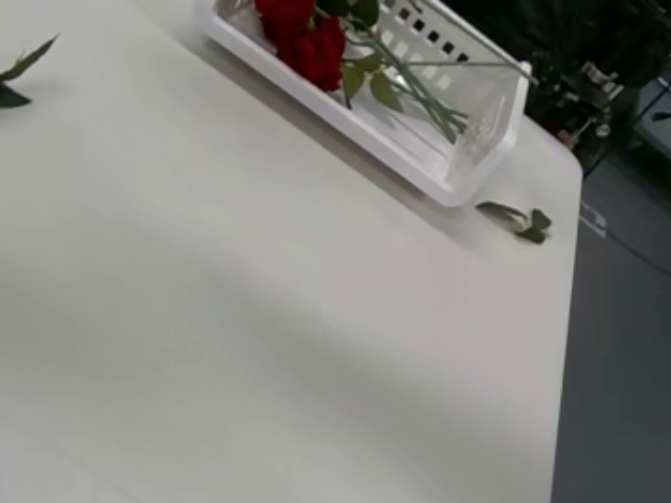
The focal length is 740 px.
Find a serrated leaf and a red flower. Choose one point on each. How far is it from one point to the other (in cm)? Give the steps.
Serrated leaf: at (383, 89), depth ≈ 89.0 cm
Red flower: at (319, 57), depth ≈ 81.1 cm
Gap in the image plane ≈ 7.1 cm
Depth gap = 89.0 − 81.1 = 7.9 cm
Straight-line distance = √(gap in the image plane² + depth gap²) = √(7.1² + 7.9²) = 10.6 cm
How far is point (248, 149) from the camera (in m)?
0.728
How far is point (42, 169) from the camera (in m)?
0.564
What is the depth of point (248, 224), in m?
0.655
